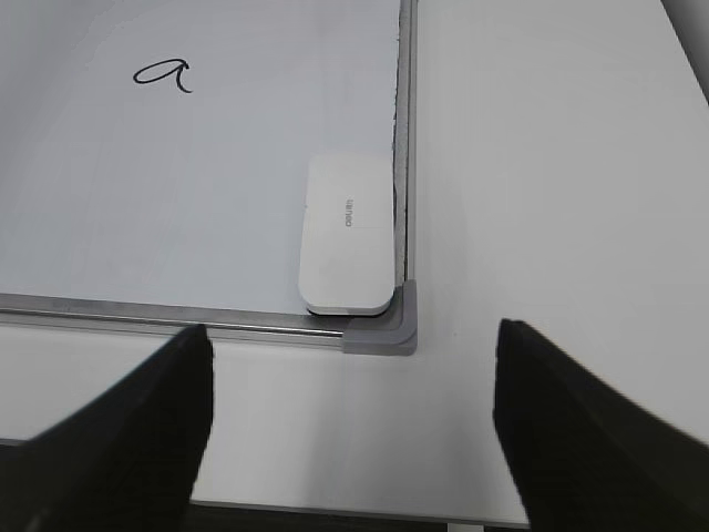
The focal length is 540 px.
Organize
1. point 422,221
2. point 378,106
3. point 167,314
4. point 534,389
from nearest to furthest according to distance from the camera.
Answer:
1. point 534,389
2. point 167,314
3. point 422,221
4. point 378,106

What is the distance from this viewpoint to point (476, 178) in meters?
0.431

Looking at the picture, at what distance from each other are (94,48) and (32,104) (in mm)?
85

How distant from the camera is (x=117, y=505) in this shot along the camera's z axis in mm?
74

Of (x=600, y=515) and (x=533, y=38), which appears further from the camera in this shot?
(x=533, y=38)

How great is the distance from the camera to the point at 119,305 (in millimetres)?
354

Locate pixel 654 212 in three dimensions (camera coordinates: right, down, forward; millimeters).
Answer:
(224, -25, 414)

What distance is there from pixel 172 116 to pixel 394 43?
0.219 metres

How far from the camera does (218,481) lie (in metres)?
0.301

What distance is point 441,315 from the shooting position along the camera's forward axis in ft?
1.187

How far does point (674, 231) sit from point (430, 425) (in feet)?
0.780

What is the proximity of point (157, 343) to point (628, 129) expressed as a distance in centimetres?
40.9

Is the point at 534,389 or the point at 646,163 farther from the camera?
the point at 646,163

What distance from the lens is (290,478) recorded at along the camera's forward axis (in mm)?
303

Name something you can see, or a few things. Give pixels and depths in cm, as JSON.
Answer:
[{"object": "eraser", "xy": [348, 233], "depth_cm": 35.8}]

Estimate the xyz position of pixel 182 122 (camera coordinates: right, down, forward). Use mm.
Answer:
(-146, -103, 457)

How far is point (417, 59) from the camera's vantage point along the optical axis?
1.696ft

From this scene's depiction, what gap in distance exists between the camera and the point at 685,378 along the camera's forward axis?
0.338m
